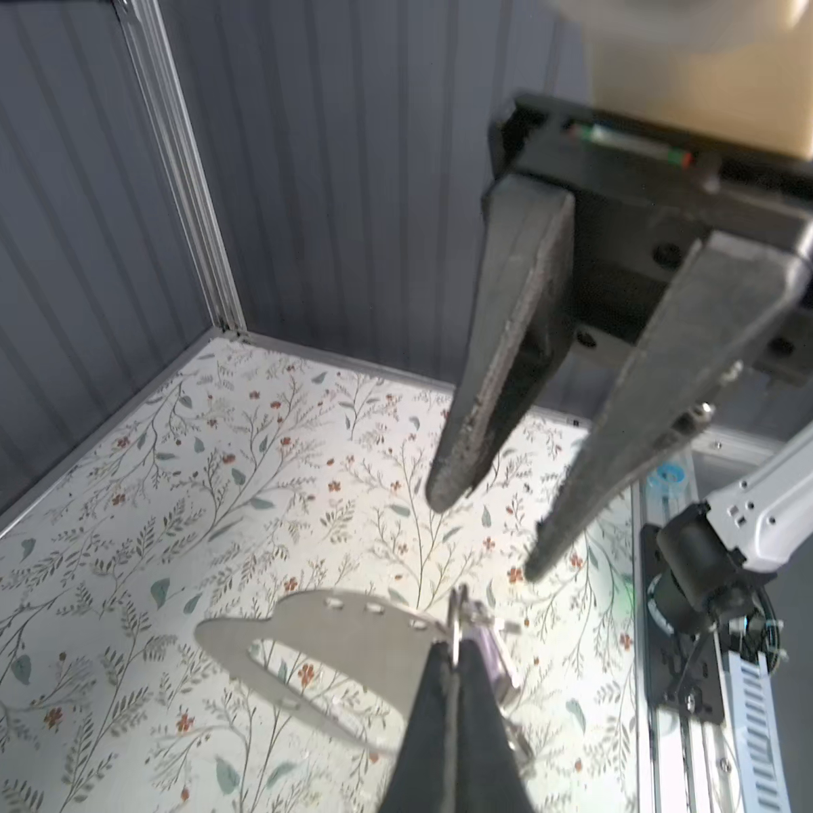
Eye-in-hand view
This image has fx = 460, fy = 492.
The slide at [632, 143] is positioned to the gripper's right.
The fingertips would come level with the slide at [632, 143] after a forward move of 6.2 cm.
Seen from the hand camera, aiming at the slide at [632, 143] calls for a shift up.
